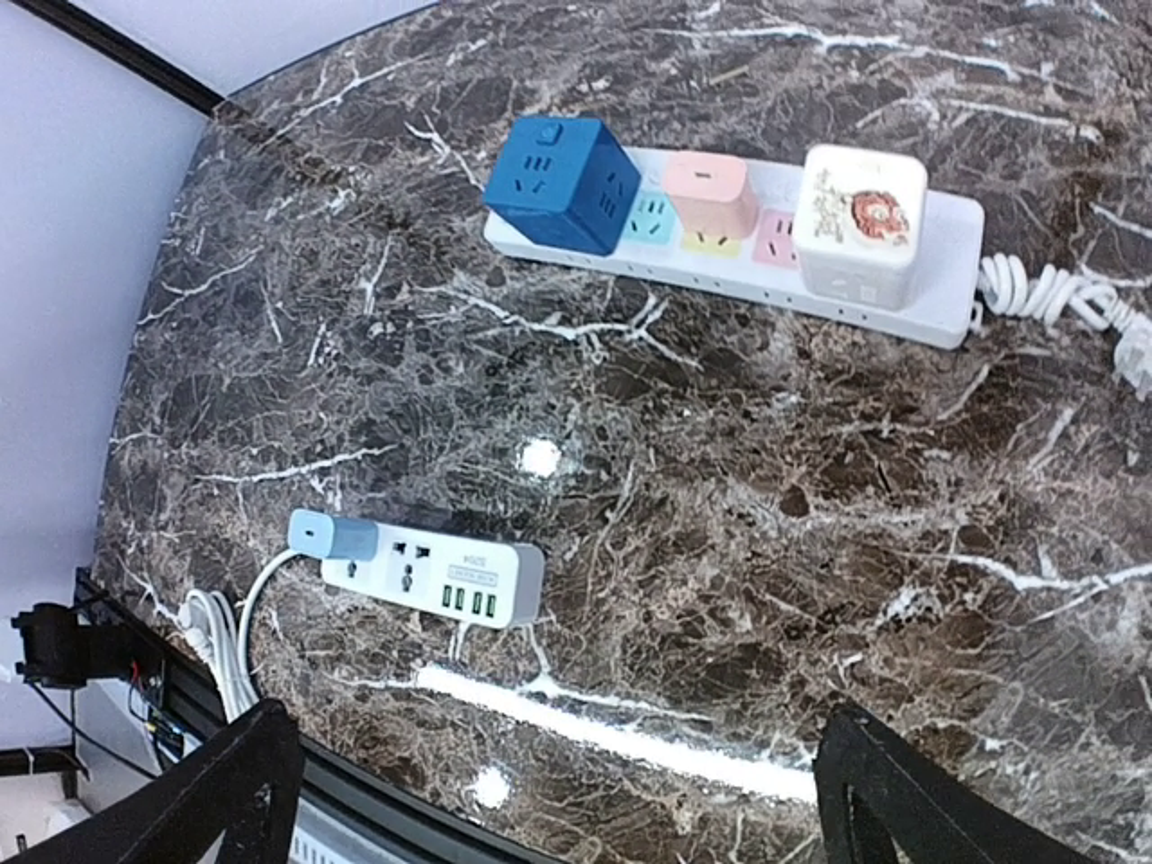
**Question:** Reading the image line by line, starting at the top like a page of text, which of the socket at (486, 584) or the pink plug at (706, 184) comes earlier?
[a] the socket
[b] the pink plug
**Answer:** b

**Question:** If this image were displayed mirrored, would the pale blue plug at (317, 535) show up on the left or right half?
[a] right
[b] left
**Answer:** a

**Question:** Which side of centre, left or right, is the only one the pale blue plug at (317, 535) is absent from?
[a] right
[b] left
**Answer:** a

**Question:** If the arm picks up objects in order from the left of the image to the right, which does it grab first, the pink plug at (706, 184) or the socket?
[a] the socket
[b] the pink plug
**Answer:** a

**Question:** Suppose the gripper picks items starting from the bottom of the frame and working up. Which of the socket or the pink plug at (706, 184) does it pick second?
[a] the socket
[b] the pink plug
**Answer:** b

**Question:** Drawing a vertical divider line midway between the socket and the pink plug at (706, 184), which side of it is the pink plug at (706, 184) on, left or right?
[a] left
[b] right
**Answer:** b

